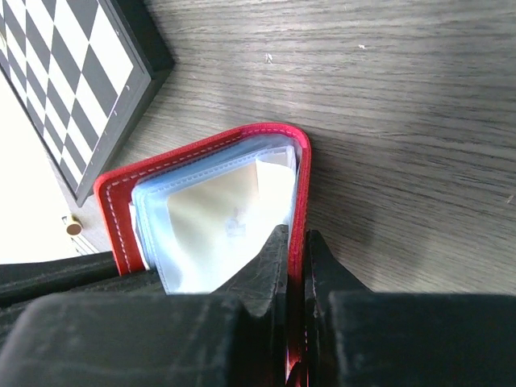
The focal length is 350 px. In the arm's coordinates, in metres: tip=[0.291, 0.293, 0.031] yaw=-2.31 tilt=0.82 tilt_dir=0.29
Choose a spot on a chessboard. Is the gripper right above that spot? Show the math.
Chessboard: pixel (84, 60)
Spot straight below the gripper: (324, 218)
Gap right in the image ≈ -0.180 m
Gap up in the image ≈ 0.055 m
Image right, in the arm's axes = (cos(yaw), sin(yaw)) = (cos(-2.31), sin(-2.31)) = (-0.674, -0.739)
Image up, in the arm's axes = (-sin(yaw), cos(yaw)) = (0.739, -0.674)
Move = gap right × image right + gap up × image up = -0.180 × (-0.674, -0.739) + 0.055 × (0.739, -0.674) = (0.162, 0.096) m
Target = tip + move = (0.291, 0.293) + (0.162, 0.096) = (0.453, 0.389) m
Distance to move = √(0.162² + 0.096²) = 0.188 m
Lined up (within 0.02 m)? 0.188 ≥ 0.02, so no
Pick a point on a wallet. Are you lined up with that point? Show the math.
Wallet: pixel (196, 203)
Spot straight below the gripper: (324, 218)
Gap right in the image ≈ -0.025 m
Gap up in the image ≈ 0.018 m
Image right, in the arm's axes = (cos(yaw), sin(yaw)) = (cos(-2.31), sin(-2.31)) = (-0.674, -0.739)
Image up, in the arm's axes = (-sin(yaw), cos(yaw)) = (0.739, -0.674)
Move = gap right × image right + gap up × image up = -0.025 × (-0.674, -0.739) + 0.018 × (0.739, -0.674) = (0.030, 0.006) m
Target = tip + move = (0.291, 0.293) + (0.030, 0.006) = (0.321, 0.299) m
Distance to move = √(0.030² + 0.006²) = 0.031 m
Lined up (within 0.02 m)? 0.031 ≥ 0.02, so no
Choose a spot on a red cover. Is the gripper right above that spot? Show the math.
Red cover: pixel (114, 185)
Spot straight below the gripper: (324, 218)
Gap right in the image ≈ -0.040 m
Gap up in the image ≈ 0.028 m
Image right, in the arm's axes = (cos(yaw), sin(yaw)) = (cos(-2.31), sin(-2.31)) = (-0.674, -0.739)
Image up, in the arm's axes = (-sin(yaw), cos(yaw)) = (0.739, -0.674)
Move = gap right × image right + gap up × image up = -0.040 × (-0.674, -0.739) + 0.028 × (0.739, -0.674) = (0.048, 0.011) m
Target = tip + move = (0.291, 0.293) + (0.048, 0.011) = (0.339, 0.304) m
Distance to move = √(0.048² + 0.011²) = 0.049 m
Lined up (within 0.02 m)? 0.049 ≥ 0.02, so no
